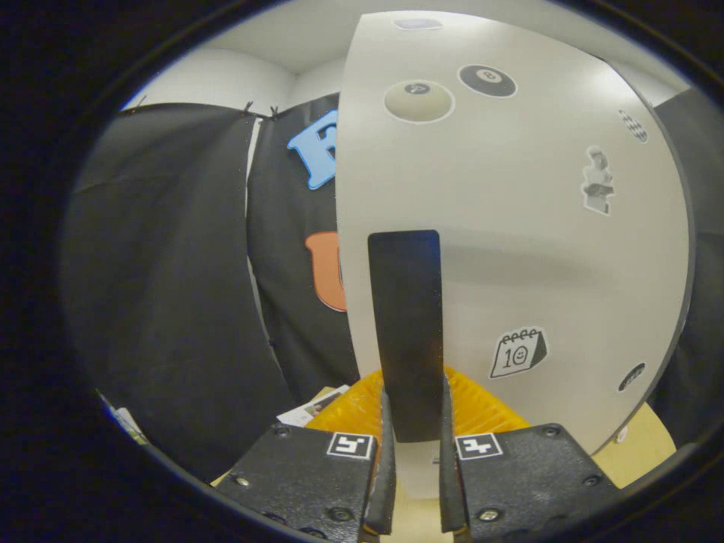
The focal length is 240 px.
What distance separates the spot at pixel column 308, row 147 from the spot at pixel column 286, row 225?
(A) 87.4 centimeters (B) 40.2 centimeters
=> B
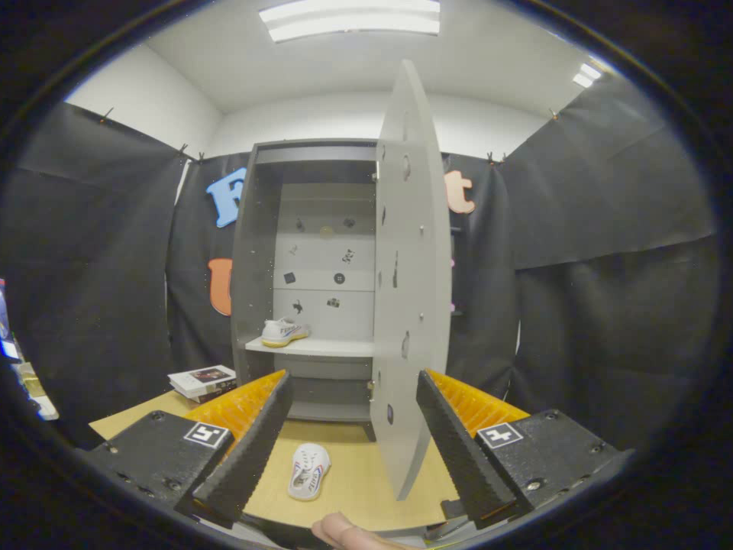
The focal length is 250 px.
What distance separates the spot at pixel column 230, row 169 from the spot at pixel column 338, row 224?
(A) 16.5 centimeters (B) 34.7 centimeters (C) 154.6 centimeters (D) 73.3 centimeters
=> D
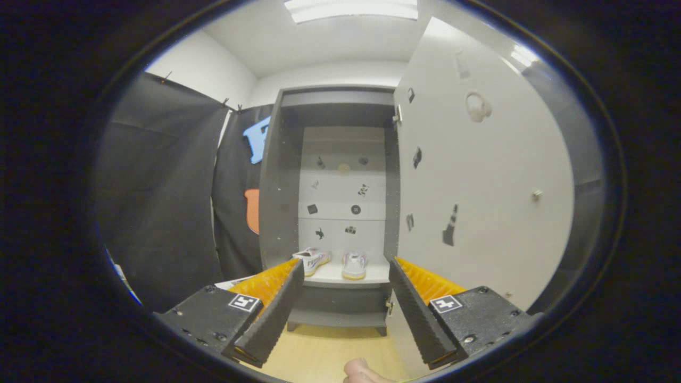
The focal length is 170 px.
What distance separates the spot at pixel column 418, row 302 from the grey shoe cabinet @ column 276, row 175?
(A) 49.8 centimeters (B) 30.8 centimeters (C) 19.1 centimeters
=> A
